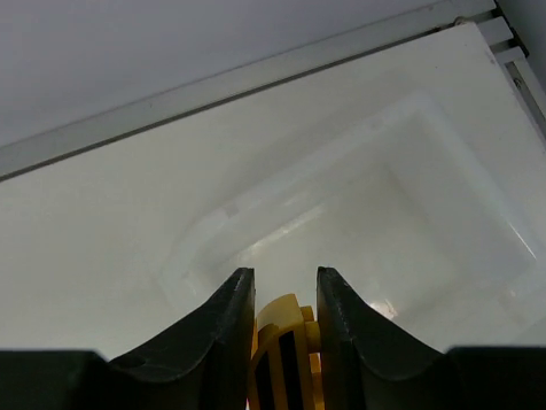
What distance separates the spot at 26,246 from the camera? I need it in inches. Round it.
12 inches
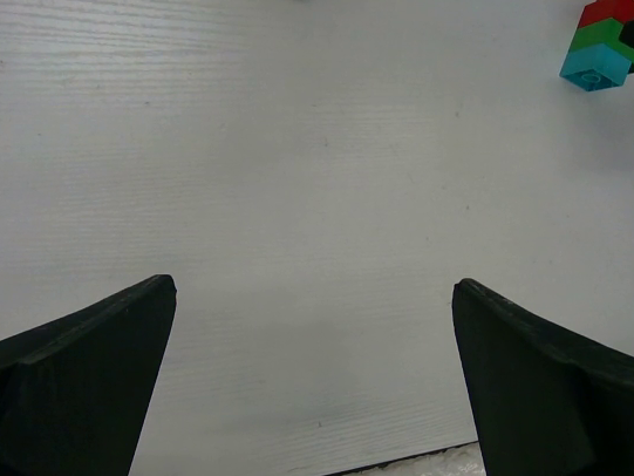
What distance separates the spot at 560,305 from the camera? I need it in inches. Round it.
15 inches
